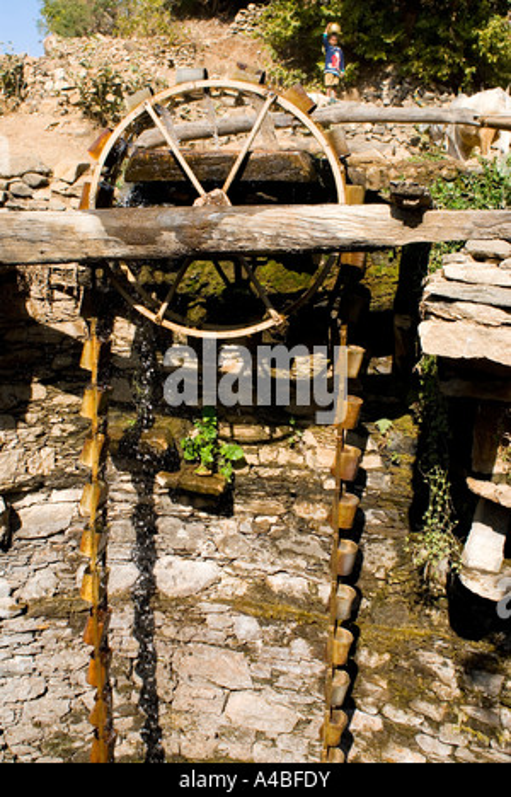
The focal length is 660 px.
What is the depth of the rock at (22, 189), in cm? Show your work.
Edges: (8, 191), (33, 191)
True size ~ 19.8 cm
Apparent size = 33 - 8 = 25 px
Distance = focal length * true size / apparent size = 660 * 19.8 / 25 = 522.7 cm
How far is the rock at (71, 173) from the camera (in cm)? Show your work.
Edges: (53, 170), (88, 170)
True size ~ 27.9 cm
Apparent size = 88 - 53 = 35 px
Distance = focal length * true size / apparent size = 660 * 27.9 / 35 = 526.1 cm
